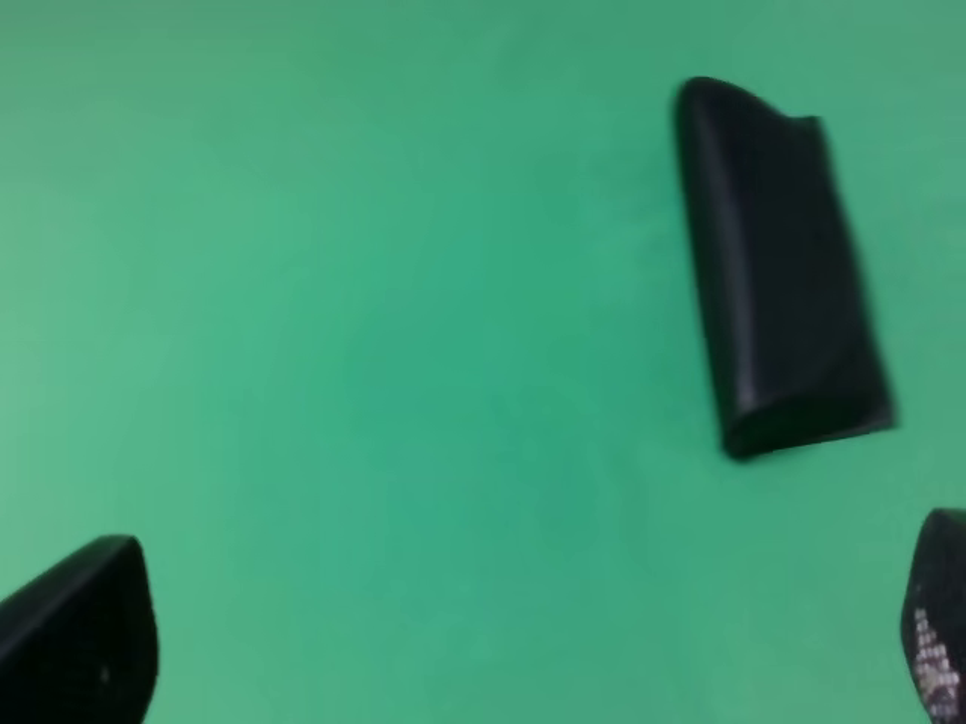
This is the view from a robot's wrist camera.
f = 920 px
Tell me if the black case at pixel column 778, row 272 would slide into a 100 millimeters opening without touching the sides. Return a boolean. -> True
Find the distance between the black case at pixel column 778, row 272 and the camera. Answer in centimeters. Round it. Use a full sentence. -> From the lens, the black case at pixel column 778, row 272 is about 35 centimeters away.
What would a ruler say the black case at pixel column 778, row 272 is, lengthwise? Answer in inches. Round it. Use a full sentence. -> Tip to tip, the black case at pixel column 778, row 272 measures about 6 inches.
